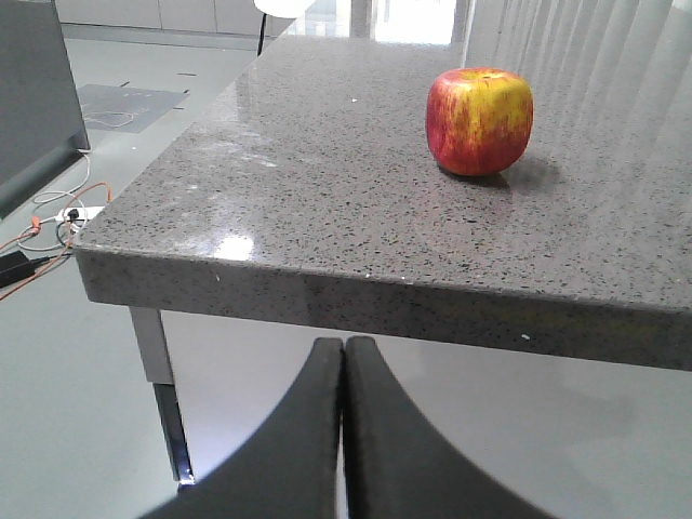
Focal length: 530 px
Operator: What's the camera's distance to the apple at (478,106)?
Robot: 33.7 centimeters.
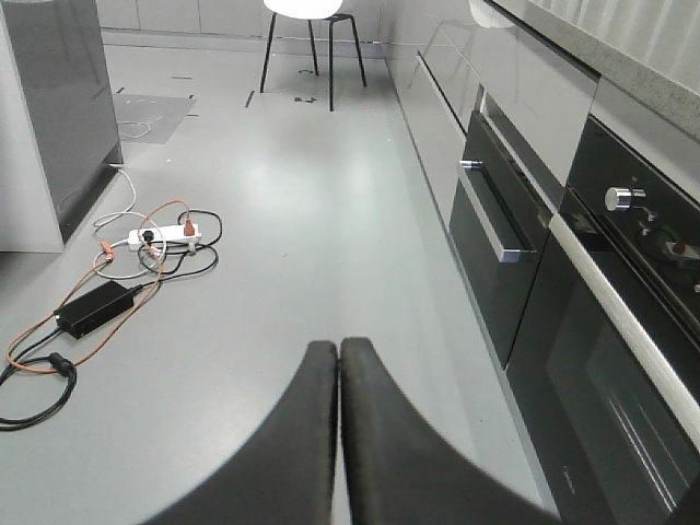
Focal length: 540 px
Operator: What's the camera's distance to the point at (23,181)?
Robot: 154.9 centimeters.
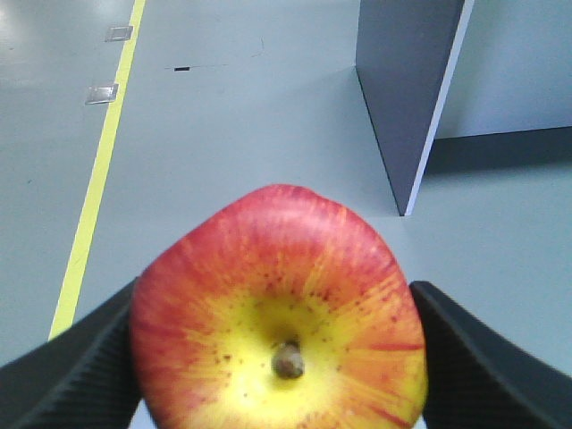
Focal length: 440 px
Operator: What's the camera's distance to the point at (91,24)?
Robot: 213.7 centimeters.
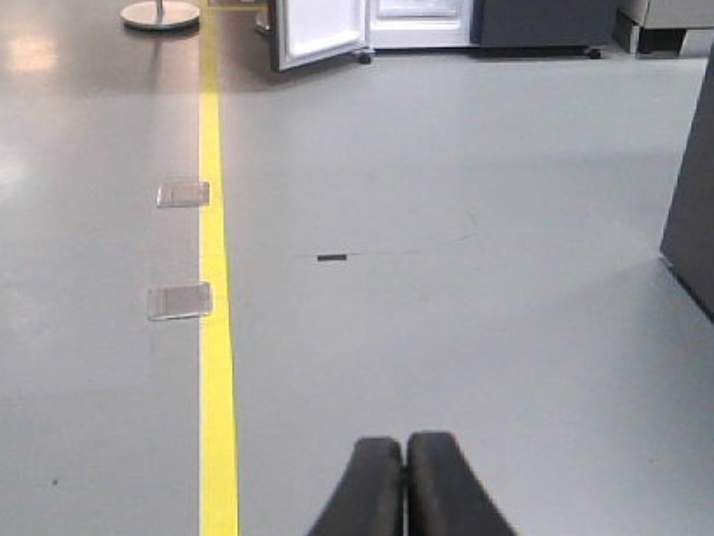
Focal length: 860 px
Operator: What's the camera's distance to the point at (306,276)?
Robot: 176.4 centimeters.
